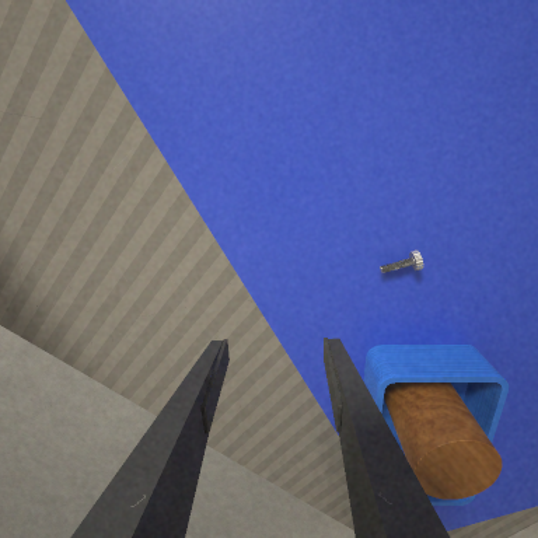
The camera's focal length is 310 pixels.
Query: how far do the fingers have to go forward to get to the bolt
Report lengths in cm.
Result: roughly 11.4 cm
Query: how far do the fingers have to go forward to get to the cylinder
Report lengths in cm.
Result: roughly 5.0 cm
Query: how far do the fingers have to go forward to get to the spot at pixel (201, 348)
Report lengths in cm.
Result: roughly 12.7 cm
